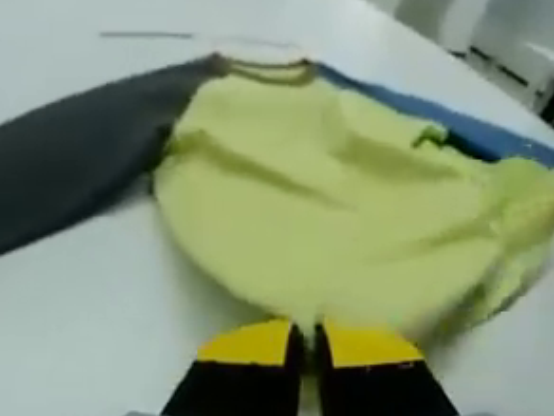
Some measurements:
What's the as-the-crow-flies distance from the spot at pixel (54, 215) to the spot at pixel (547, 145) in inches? About 25 inches.
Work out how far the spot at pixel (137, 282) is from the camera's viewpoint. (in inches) About 8 inches.
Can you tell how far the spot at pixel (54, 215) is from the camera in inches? About 8 inches.
